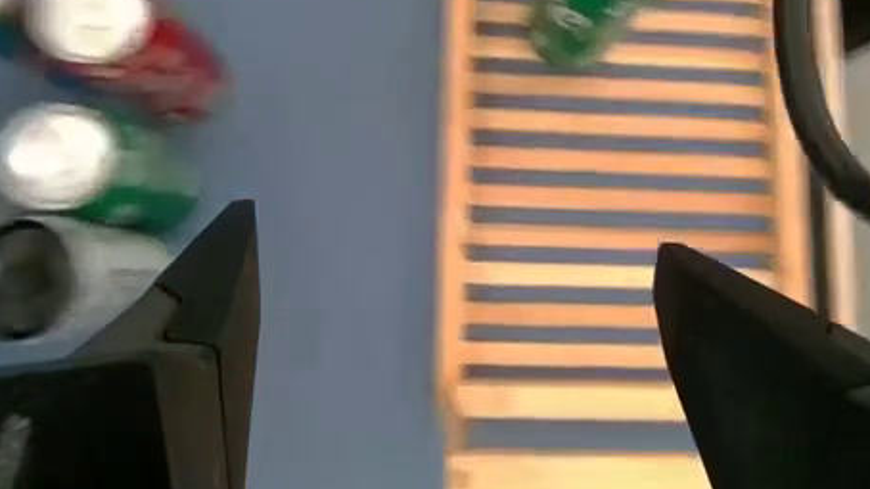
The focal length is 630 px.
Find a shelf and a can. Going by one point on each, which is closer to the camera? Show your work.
Shelf: at (616, 240), depth ≈ 43.4 cm
Can: at (583, 0), depth ≈ 34.9 cm
Compare the depths: 34.9 < 43.4
Closer: can
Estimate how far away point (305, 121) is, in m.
0.441
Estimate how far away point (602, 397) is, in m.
0.401
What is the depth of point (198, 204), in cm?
42.6
